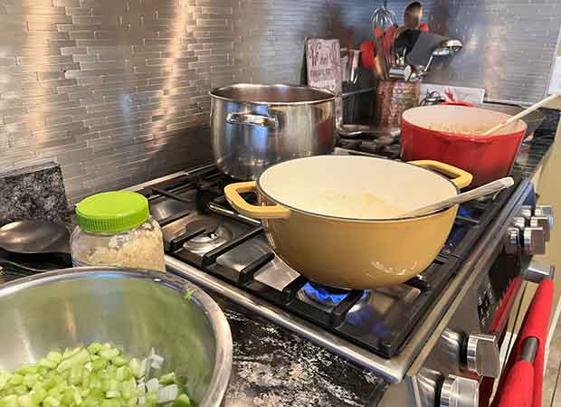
* **range to the glass jar near column 117, row 232:** 0.849 metres.
* **estimated depth of the point at column 318, row 333:** 0.868 metres.
* **farther object (the point at column 33, row 82 | the point at column 295, row 241):** The point at column 33, row 82.
* **the green jar lid near column 112, row 212 distance to camera:** 0.835 metres.
* **the point at column 369, row 340 z distance from camera:** 0.849 metres.
